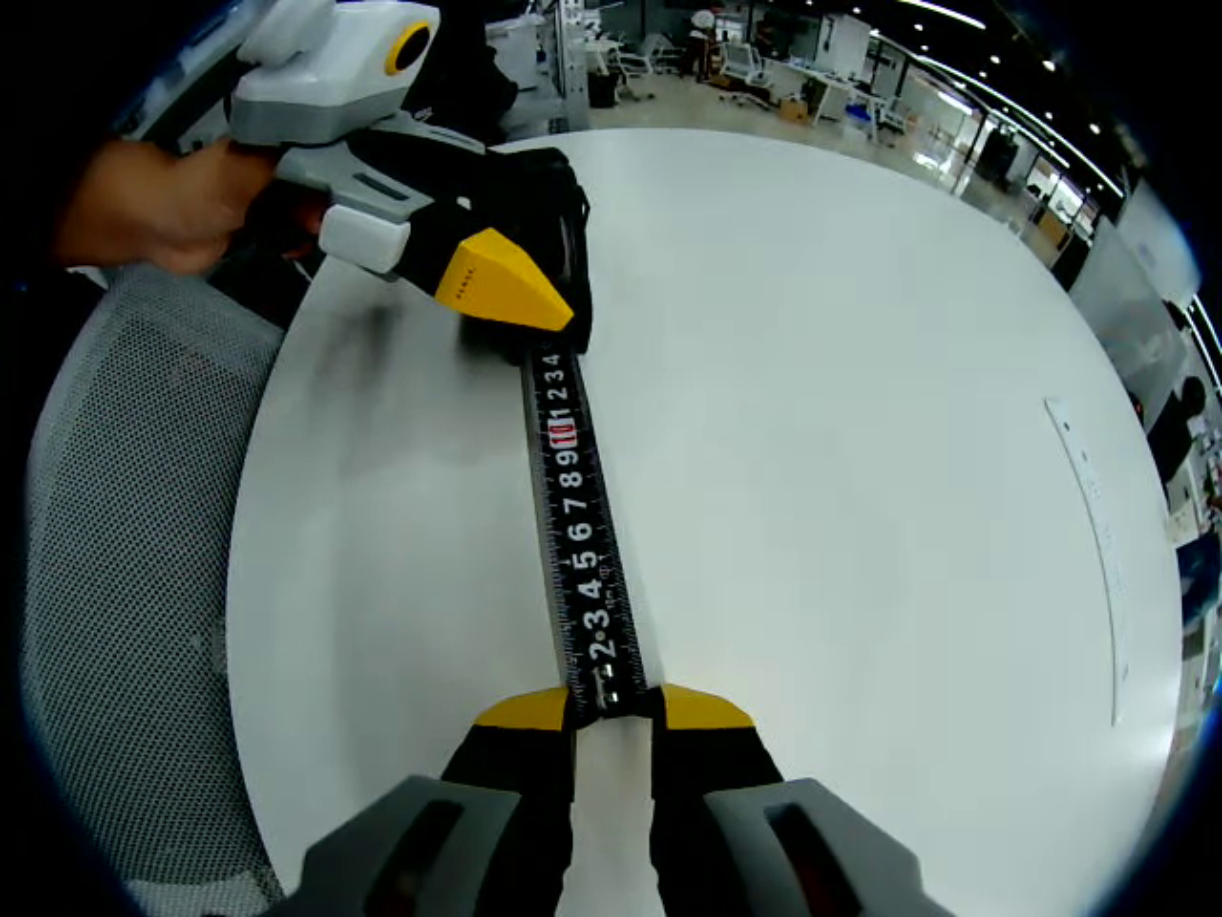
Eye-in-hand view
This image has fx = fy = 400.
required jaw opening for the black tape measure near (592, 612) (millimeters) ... 23
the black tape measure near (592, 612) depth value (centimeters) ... 11.2
